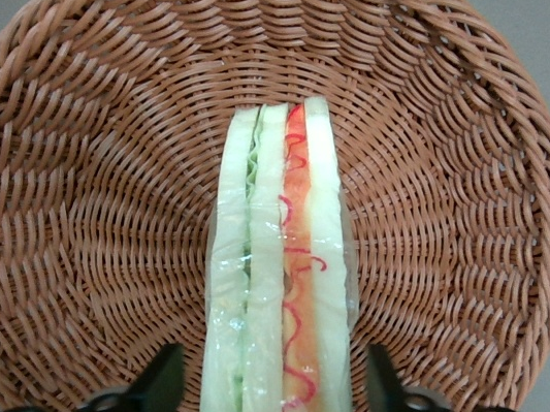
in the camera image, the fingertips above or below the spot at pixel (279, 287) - Below
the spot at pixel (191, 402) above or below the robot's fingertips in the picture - Below
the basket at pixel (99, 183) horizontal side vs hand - Left
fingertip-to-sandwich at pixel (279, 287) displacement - Right: 2 millimetres / up: 36 millimetres / back: 20 millimetres
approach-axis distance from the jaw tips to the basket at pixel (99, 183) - 71 millimetres
